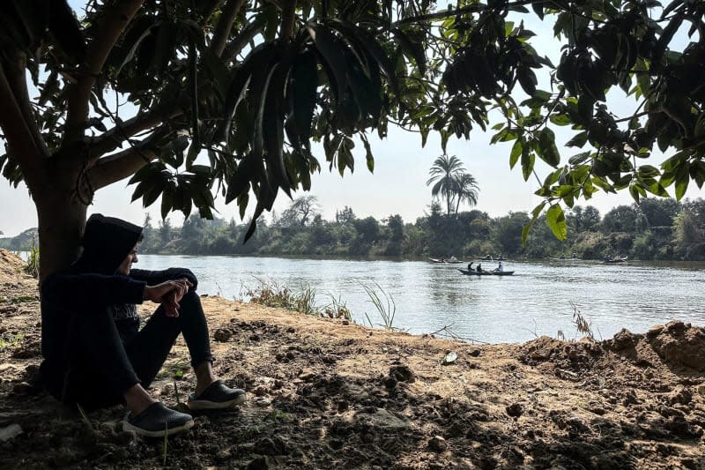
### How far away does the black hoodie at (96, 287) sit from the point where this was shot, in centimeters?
About 232.3 cm.

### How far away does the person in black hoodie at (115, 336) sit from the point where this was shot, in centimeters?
About 239.1 cm.

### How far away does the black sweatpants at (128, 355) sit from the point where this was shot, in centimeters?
About 257.7 cm.

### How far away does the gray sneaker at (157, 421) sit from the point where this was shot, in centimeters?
About 233.4 cm.

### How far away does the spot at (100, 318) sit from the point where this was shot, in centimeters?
About 236.0 cm.

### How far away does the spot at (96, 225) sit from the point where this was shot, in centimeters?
About 252.2 cm.

